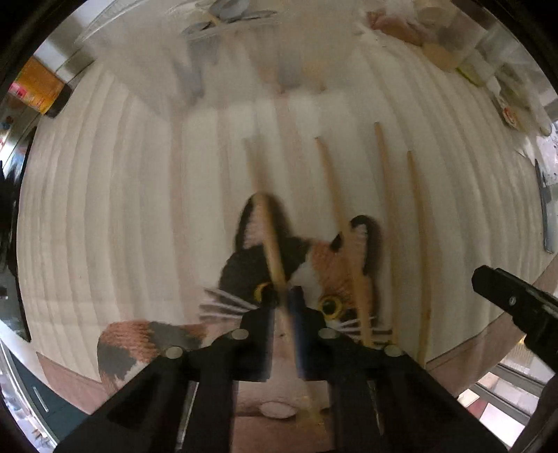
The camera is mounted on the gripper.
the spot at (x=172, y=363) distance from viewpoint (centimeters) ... 5.9
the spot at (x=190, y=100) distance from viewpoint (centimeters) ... 13.0
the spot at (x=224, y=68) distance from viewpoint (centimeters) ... 13.2
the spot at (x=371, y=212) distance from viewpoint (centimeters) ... 12.8
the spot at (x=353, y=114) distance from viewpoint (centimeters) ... 13.1
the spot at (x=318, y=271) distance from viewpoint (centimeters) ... 12.6
